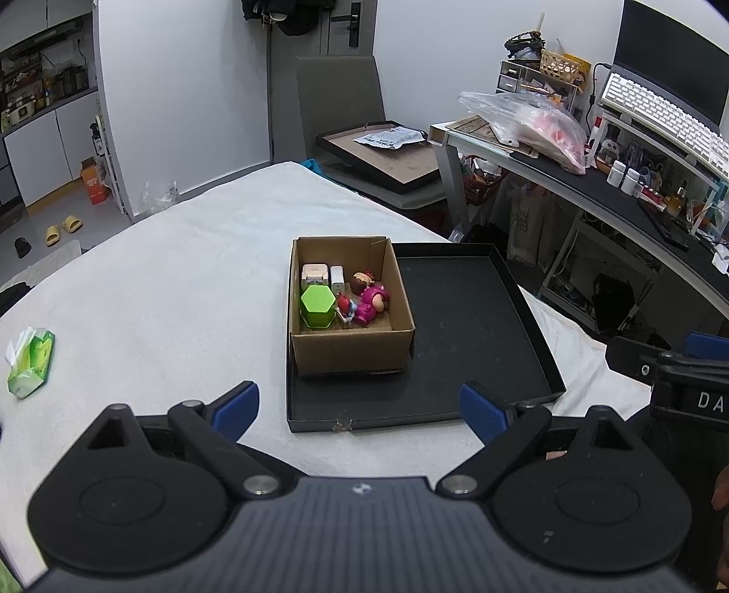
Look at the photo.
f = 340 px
Point to a grey high-backed chair, then give the depth in centimetres.
(x=339, y=95), 102.9 cm
depth of pixel (x=447, y=260)
Report lengths in centimetres. Reply in plain English.
66.7 cm from the camera.
I'd like the distance from the camera to pixel (x=177, y=380). Report lengths in centimetres. Reply in plain English.
Pixel (x=177, y=380) sits about 44.1 cm away.
